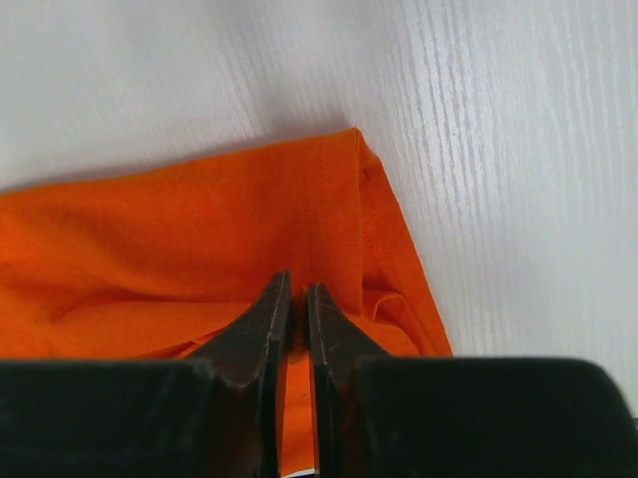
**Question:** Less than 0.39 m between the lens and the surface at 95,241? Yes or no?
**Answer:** Yes.

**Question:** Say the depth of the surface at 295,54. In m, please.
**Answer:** 0.175

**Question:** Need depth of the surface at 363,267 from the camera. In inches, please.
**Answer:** 8.1

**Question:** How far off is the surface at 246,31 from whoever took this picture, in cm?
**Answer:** 17.2

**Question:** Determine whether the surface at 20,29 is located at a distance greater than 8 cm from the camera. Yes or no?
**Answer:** Yes.

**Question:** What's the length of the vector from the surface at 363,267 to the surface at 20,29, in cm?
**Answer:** 17.8

